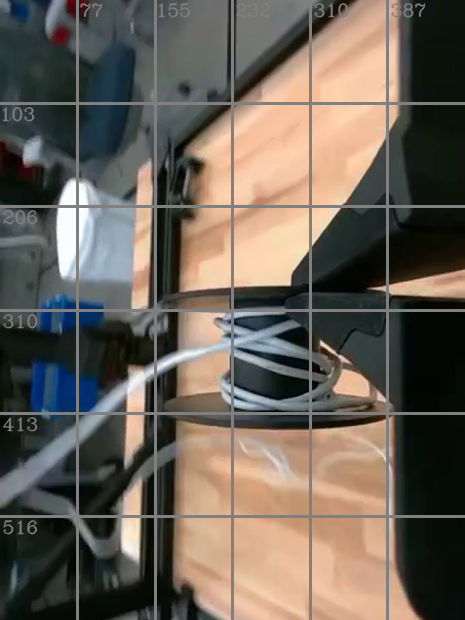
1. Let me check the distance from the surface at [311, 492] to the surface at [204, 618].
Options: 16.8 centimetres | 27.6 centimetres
27.6 centimetres
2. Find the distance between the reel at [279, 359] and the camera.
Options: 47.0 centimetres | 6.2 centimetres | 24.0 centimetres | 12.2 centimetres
12.2 centimetres
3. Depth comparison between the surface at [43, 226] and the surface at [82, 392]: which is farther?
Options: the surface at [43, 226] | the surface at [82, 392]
the surface at [43, 226]
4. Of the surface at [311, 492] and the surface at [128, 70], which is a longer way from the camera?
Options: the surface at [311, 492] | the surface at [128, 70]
the surface at [128, 70]
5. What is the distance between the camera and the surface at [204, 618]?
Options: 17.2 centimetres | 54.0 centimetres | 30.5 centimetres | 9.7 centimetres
54.0 centimetres
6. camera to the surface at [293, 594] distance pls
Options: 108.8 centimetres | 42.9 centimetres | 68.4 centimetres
42.9 centimetres
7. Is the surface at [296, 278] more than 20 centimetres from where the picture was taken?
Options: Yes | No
No
